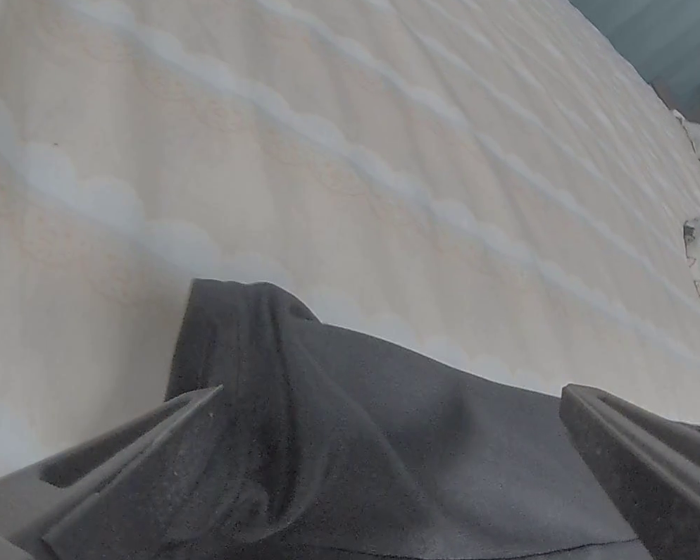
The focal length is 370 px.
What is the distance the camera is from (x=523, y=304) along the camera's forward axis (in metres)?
0.189

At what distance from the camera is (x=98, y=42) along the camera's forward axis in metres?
0.119

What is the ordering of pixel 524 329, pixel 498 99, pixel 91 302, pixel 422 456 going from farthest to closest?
pixel 498 99 → pixel 524 329 → pixel 422 456 → pixel 91 302

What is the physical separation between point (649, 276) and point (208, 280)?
382 millimetres

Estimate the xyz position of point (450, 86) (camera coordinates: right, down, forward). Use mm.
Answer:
(69, -135, 227)

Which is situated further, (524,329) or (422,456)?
(524,329)

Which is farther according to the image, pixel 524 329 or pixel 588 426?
pixel 524 329

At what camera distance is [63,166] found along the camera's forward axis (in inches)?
4.14

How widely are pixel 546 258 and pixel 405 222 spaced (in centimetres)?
11.0

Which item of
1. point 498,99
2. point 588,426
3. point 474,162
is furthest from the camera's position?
point 498,99

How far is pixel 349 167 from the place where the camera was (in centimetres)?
16.3

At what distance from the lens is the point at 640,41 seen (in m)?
0.989

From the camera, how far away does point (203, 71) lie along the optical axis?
14.1cm

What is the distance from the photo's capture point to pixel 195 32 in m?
0.144

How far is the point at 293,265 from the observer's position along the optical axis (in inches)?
5.38

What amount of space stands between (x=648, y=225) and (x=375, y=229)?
14.96 inches

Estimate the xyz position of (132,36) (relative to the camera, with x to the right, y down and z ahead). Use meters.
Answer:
(-0.100, -0.102, 0.127)

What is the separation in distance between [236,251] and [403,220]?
7.9 cm

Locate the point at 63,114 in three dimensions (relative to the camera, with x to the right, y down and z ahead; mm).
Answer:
(-108, -56, 108)

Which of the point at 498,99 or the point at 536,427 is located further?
the point at 498,99

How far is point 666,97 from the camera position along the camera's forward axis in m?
1.090

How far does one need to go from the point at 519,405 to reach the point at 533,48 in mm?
423

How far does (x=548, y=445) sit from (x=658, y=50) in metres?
1.750
